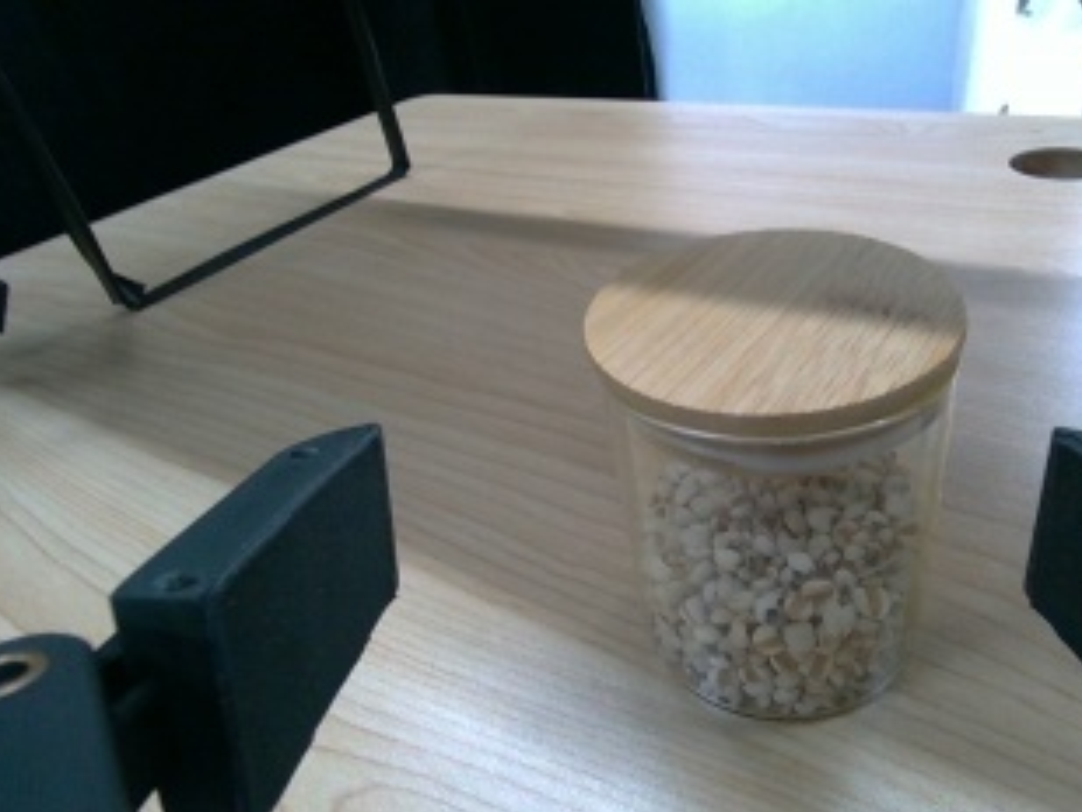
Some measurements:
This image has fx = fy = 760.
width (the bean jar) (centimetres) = 5.7
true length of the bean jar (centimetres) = 10.1
